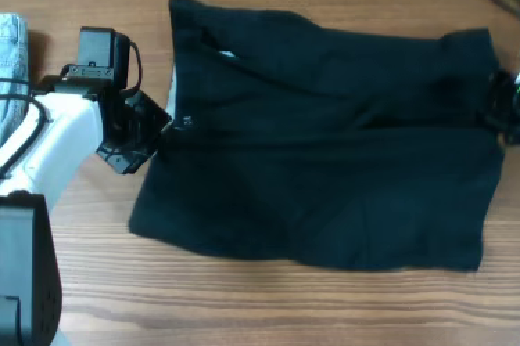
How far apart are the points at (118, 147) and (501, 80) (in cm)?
48.7
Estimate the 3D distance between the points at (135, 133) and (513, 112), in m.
0.463
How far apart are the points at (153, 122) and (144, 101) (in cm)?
3.0
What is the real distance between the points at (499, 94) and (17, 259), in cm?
60.5
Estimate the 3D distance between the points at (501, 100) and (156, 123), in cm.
43.9
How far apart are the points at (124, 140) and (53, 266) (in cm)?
30.1
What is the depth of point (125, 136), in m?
0.775
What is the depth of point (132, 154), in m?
0.819
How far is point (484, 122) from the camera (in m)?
0.804
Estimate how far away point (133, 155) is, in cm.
81.8
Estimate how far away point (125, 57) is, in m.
0.745
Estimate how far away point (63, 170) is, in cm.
56.4
